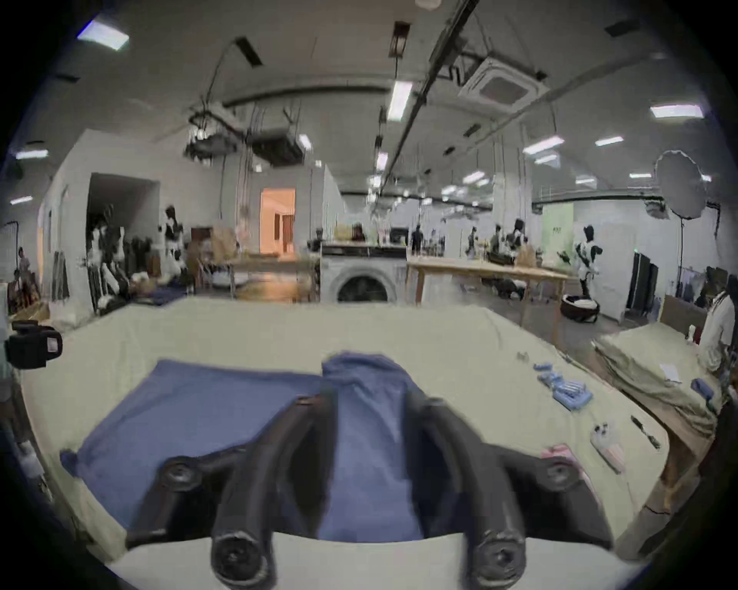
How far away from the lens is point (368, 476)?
0.235 meters

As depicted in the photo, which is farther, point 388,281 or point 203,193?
point 203,193

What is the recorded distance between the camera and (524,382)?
42.9cm

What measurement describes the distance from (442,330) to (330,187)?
7.270m

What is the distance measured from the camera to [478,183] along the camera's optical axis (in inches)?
269.24

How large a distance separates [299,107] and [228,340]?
298.75 inches

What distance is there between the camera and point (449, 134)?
640.8 centimetres

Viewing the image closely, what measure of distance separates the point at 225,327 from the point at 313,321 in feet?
1.096

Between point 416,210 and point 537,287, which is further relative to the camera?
point 416,210

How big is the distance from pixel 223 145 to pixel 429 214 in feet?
23.565

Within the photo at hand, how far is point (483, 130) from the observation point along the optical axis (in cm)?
556.2

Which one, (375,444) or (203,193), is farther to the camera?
(203,193)

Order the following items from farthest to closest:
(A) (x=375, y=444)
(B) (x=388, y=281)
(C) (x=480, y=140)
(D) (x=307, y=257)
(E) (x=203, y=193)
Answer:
(C) (x=480, y=140)
(E) (x=203, y=193)
(D) (x=307, y=257)
(B) (x=388, y=281)
(A) (x=375, y=444)

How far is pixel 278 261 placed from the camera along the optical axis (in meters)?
1.525

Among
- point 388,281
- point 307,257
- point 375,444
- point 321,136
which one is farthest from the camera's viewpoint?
point 321,136

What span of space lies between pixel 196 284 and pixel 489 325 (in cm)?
490.4

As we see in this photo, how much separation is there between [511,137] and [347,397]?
314.90 inches

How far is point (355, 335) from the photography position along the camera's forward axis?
691 mm

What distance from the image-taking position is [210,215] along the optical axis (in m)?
4.765

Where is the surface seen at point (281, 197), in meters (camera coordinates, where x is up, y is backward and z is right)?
(3.028, -6.019, -2.709)

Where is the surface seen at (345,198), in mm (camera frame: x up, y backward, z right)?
(3823, -8111, -931)

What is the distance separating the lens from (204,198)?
174.03 inches

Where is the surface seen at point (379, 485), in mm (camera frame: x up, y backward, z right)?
(-256, -221, 15)
